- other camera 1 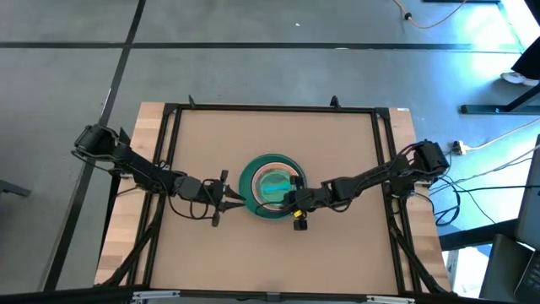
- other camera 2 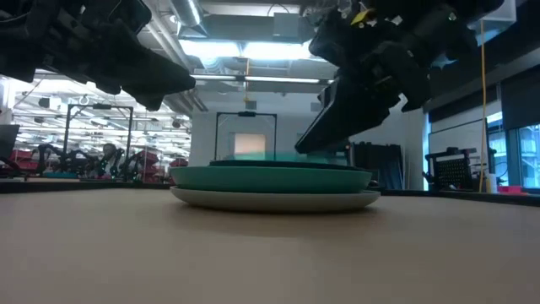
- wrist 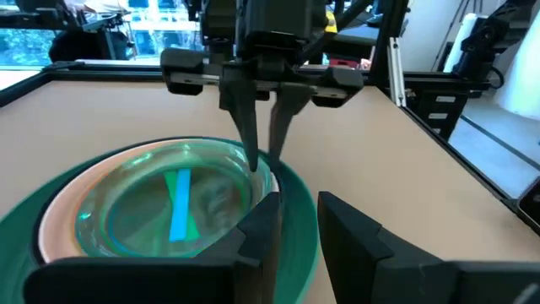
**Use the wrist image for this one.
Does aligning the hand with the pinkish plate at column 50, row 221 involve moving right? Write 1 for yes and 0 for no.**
0

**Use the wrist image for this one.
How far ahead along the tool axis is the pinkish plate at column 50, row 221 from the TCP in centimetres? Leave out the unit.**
7.6

